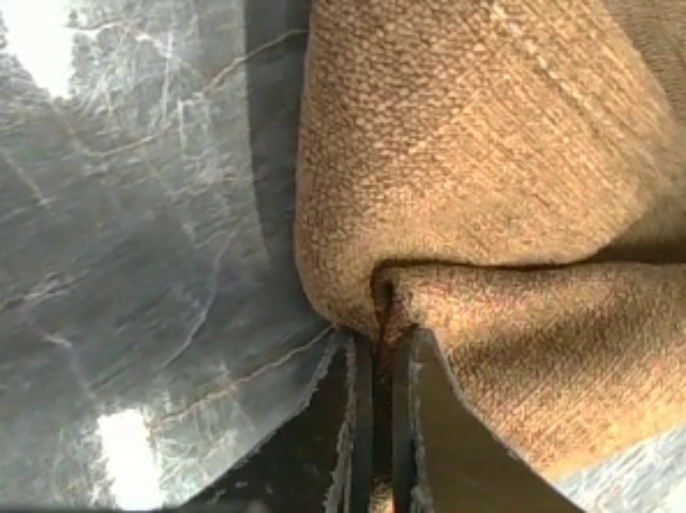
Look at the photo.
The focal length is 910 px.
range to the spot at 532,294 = 166 millimetres
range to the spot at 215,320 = 134 millimetres
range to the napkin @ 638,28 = 165 millimetres
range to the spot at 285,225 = 134 millimetres
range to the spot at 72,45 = 103 millimetres
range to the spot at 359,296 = 143 millimetres
